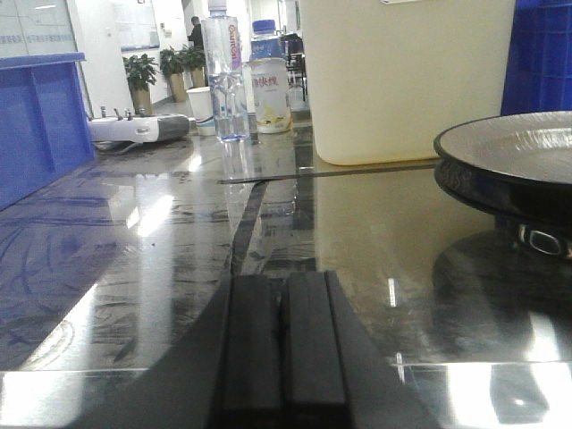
[request] I'm trying to figure out if the point at <522, 278> or the disk at <514, 152> is closer to the camera. Which?
[reply] the point at <522, 278>
[request] How much is the distance from the point at <522, 278> to the disk at <514, 152>, in m?
[reply] 0.126 metres
[request] What's the distance from my viewpoint to the point at <330, 315>, in m?
[reply] 0.092 metres
